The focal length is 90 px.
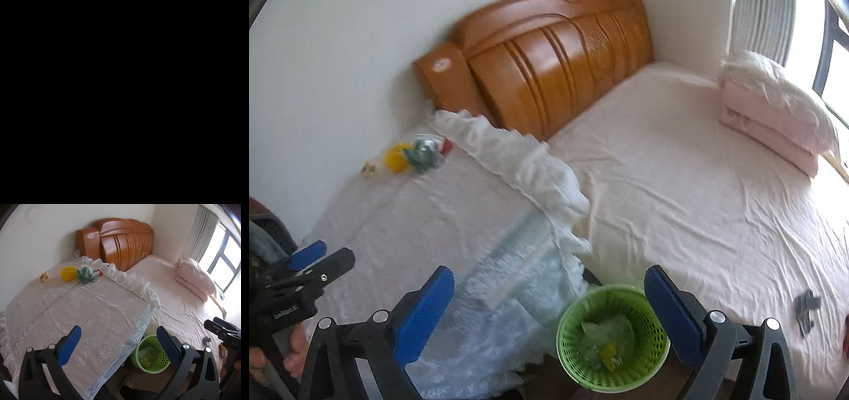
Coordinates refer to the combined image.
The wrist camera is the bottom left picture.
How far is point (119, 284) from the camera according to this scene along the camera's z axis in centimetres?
39.9

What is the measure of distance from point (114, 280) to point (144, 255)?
110.3 cm

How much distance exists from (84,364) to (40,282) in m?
0.458

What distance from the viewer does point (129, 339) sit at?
0.265 m

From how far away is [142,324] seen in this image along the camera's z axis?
0.309 metres

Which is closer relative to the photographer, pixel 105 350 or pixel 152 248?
pixel 105 350

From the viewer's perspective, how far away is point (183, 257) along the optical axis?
3.445 feet

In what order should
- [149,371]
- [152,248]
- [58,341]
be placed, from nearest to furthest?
1. [58,341]
2. [149,371]
3. [152,248]

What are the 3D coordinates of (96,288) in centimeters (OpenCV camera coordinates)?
(-9.3, -5.4, 36.9)

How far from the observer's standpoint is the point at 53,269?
0.437 m

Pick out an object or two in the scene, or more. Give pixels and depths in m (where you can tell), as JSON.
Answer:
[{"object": "small yellow scrap", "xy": [44, 277], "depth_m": 0.352}, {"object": "folded pink quilt", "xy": [194, 278], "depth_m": 0.871}, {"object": "yellow mesh cup", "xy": [68, 273]}, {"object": "green mesh trash basket", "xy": [149, 356]}, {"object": "crumpled green wrapper", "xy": [85, 275], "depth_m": 0.366}, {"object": "lace-covered table", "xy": [84, 312]}]

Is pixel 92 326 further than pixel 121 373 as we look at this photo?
No

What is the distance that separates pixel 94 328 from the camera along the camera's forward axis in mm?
269

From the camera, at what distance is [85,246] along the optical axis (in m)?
0.472

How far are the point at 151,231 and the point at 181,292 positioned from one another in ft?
3.721

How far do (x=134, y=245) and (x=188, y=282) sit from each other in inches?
33.87

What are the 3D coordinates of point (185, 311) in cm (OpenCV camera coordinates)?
(69.4, 9.2, 78.8)

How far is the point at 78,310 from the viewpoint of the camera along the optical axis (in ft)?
0.979
